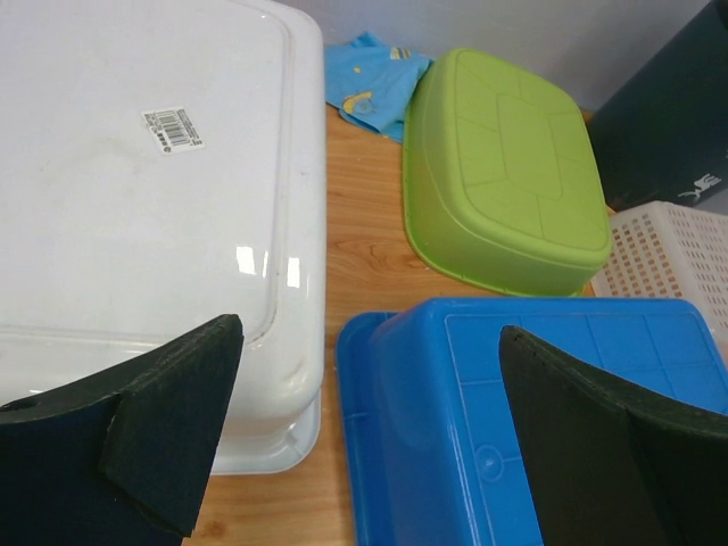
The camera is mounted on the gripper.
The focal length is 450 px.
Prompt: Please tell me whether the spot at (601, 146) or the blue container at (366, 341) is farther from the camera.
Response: The spot at (601, 146) sits farther back.

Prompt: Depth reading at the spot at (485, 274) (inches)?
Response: Approximately 20.6 inches.

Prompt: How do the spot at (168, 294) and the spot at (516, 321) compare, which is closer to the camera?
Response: The nearer one is the spot at (168, 294).

